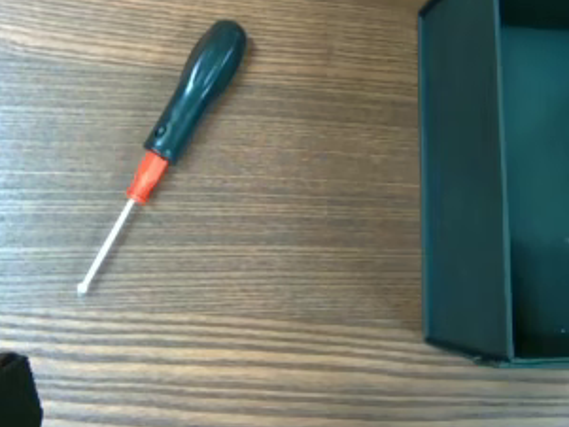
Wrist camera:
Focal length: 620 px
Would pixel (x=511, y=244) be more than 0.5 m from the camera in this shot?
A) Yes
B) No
B
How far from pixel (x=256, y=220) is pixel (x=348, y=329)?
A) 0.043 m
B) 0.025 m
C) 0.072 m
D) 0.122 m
C
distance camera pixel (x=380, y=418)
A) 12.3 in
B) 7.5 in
A
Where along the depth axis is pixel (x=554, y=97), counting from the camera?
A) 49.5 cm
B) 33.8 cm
B
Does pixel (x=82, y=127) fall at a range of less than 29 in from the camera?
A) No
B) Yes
B
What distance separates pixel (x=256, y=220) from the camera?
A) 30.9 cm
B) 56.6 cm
A
